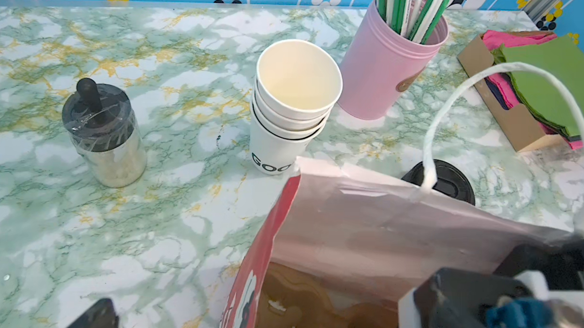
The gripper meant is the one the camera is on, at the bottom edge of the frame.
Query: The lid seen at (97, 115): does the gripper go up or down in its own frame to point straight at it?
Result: To aim directly at the lid seen at (97, 115), the end effector must shift, in its own frame, down.
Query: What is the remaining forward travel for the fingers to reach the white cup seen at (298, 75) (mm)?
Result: 289 mm.
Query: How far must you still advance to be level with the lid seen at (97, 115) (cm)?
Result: Close to 22.2 cm.
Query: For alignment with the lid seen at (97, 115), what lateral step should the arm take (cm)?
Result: Roughly 16.5 cm left for the lid seen at (97, 115).
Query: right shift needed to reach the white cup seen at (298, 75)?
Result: yes
